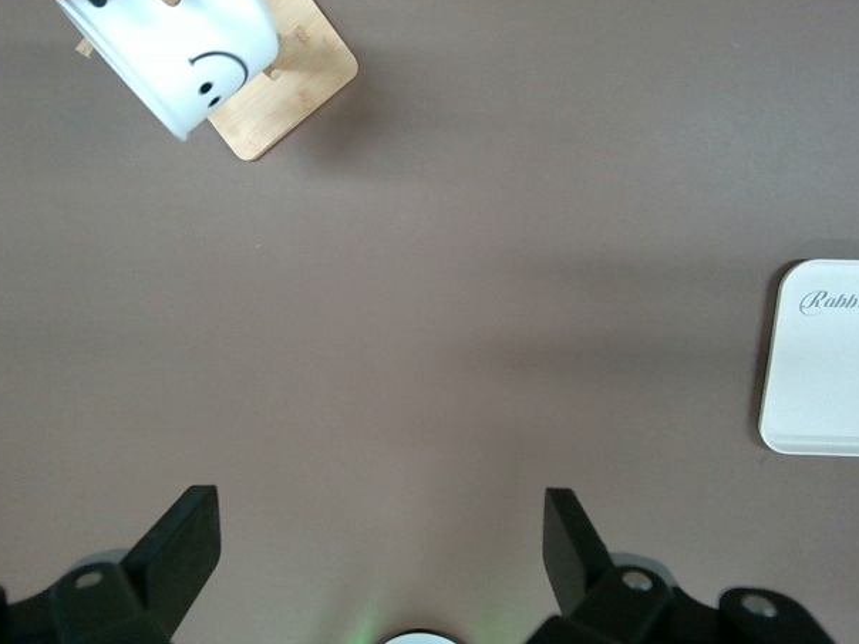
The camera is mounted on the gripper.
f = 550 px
Input: Before grasping, in my camera's picture, do I need to go up or down to point straight at the cup at (187, 54)?
Output: Up.
Input: Sideways move to line up with the cup at (187, 54), please. Roughly is fine.
Output: 12 cm left.
Input: From the tips of the fingers, how far forward along the approach axis is the cup at (187, 54)? Roughly is fine.
Output: 15 cm.
